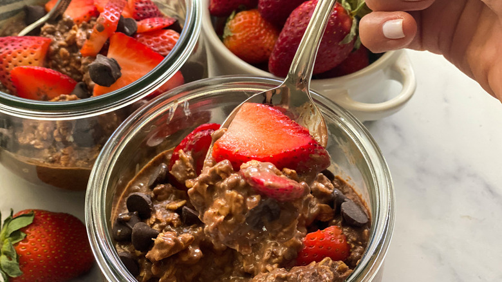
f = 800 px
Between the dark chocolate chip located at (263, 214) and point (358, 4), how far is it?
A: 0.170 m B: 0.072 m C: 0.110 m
C
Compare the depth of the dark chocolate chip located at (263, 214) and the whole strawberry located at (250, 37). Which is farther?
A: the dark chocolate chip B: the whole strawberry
B
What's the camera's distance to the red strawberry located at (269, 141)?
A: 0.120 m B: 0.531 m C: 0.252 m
C
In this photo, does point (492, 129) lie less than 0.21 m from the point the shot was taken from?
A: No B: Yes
A
